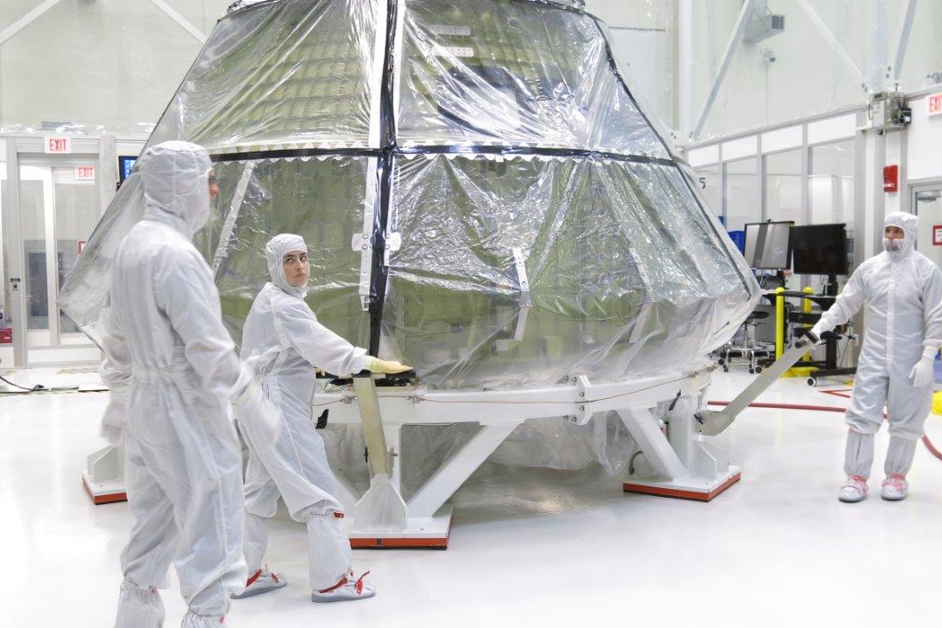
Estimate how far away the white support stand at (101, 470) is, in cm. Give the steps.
Edges: (105, 445), (104, 504)
True size: about 35.0 cm
Size in pixels = sqrt((105 - 104)^2 + (504 - 445)^2) = 59 px
Focal length: about 910 px
Depth = focal length * true size / size in pixels = 910 * 35.0 / 59 = 539.8 cm
